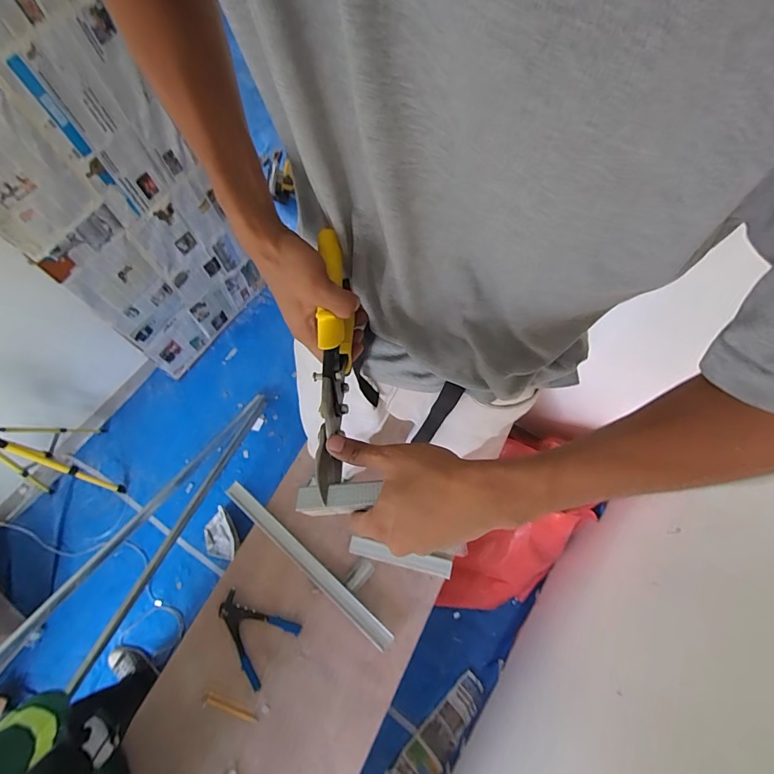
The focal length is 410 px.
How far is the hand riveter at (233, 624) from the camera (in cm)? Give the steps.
Opposite edges: (230, 590), (295, 636)
Actual span: about 23.1 cm
Span in the image = sqrt((295 - 230)^2 + (636 - 590)^2) = 80 px
Distance = focal length * actual span / span in the image = 410 * 23.1 / 80 = 118.4 cm
